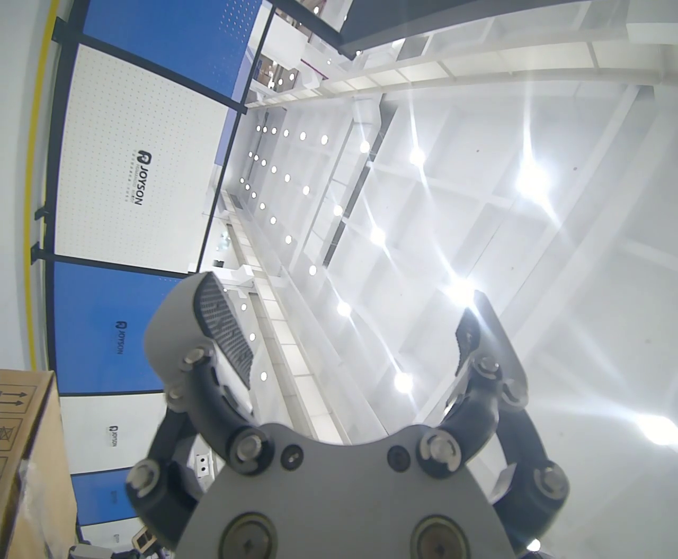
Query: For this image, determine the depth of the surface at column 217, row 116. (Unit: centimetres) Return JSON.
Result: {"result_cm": 180.7}
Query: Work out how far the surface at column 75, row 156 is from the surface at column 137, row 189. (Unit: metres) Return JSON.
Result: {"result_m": 0.394}
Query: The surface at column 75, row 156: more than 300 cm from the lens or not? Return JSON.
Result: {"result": false}
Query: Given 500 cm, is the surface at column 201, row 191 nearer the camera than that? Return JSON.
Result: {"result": true}
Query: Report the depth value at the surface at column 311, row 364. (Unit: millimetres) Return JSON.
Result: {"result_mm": 8671}
